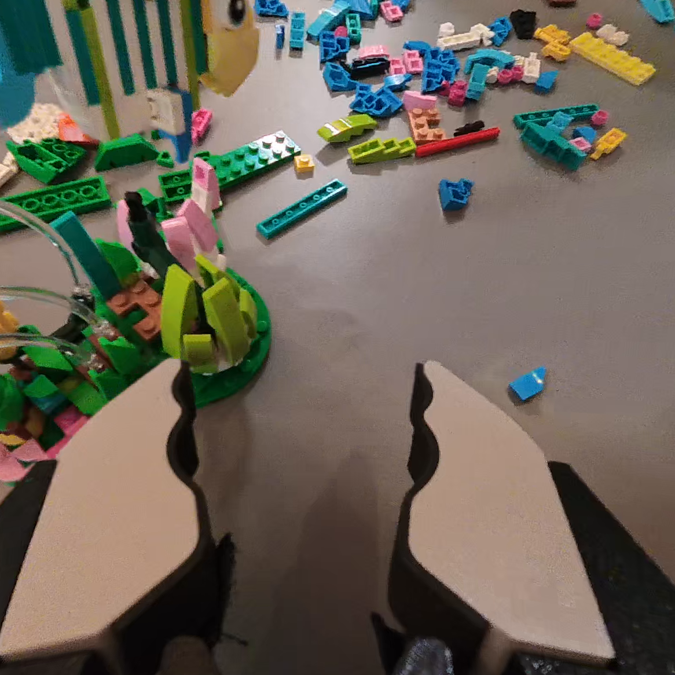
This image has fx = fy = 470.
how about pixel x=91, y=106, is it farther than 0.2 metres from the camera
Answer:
No.
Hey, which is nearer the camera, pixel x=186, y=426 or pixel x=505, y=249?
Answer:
pixel x=186, y=426
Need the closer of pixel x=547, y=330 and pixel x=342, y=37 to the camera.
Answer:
pixel x=547, y=330
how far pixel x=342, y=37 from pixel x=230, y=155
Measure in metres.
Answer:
0.113
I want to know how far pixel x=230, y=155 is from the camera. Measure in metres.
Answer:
0.227
